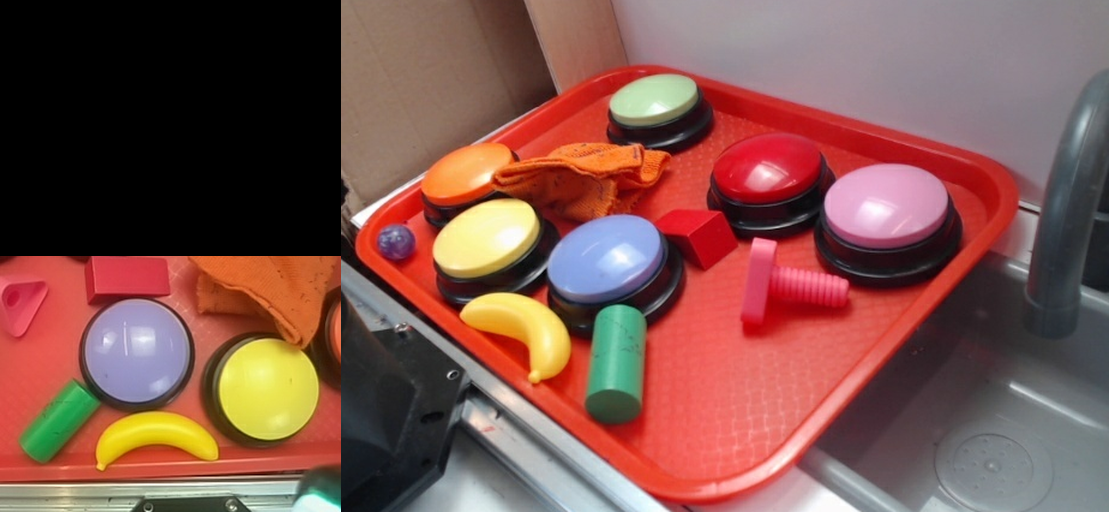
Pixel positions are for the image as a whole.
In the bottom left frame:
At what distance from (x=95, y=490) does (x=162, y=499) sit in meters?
0.05

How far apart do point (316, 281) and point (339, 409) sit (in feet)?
0.34

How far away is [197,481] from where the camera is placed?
27.8cm

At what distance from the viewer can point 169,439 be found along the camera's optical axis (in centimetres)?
26.8

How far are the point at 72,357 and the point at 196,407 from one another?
10.3 cm

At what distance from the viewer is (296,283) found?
273 mm

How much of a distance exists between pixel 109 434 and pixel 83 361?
54 millimetres

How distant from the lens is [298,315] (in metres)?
0.25

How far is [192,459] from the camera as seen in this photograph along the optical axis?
274mm

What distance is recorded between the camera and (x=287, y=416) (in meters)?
0.26

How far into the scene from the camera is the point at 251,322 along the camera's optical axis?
298 mm

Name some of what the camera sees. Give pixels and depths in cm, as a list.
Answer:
- red wedge-like block (126,277): 28.1 cm
- pink ribbed screw toy (10,299): 26.8 cm
- yellow button (267,388): 26.0 cm
- green cylinder block (60,419): 25.8 cm
- purple-blue dome button (137,352): 25.5 cm
- crumpled orange knitted cloth (265,267): 26.1 cm

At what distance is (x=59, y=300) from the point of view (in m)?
0.29

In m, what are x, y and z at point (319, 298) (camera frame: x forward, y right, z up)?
(0.275, 0.108, 0.062)

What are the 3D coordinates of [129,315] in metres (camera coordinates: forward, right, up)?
(0.258, -0.028, 0.046)
